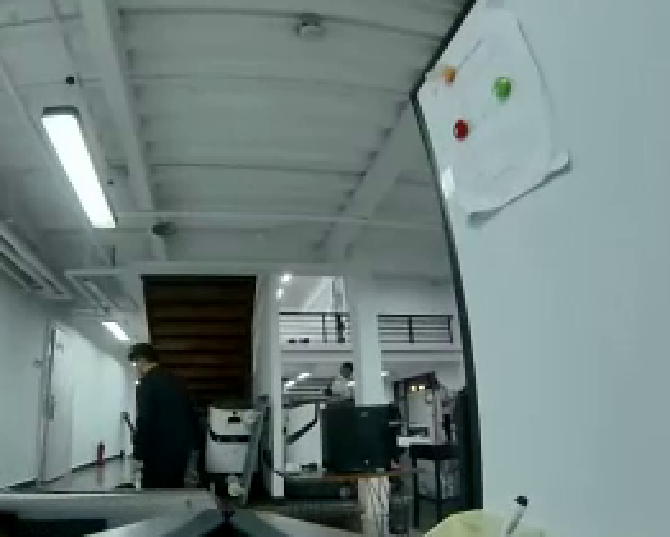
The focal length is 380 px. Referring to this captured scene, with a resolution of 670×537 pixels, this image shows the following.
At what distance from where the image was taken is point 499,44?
481 millimetres

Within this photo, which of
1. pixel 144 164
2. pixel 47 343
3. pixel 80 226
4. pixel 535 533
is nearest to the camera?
pixel 535 533

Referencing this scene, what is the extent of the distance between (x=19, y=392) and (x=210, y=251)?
2355mm

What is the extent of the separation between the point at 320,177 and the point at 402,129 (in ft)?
2.279

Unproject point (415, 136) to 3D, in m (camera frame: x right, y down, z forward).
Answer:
(0.462, -0.739, 2.217)

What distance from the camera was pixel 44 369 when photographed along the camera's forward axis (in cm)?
324.2

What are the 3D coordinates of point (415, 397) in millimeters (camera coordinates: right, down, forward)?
(1003, 1509, 4520)

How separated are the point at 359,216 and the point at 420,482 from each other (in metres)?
2.525

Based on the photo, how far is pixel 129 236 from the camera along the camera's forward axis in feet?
9.902

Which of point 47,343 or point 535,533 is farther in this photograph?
point 47,343

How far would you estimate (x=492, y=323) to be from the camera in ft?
1.613

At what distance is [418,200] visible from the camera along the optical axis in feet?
10.232

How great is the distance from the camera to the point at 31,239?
260.9cm

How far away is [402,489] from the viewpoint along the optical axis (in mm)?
3311

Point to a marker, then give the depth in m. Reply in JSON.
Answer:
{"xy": [512, 525], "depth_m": 0.341}

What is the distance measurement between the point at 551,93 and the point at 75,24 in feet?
5.970

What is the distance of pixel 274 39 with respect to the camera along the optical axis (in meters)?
1.685

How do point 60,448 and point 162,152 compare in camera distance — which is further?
point 60,448
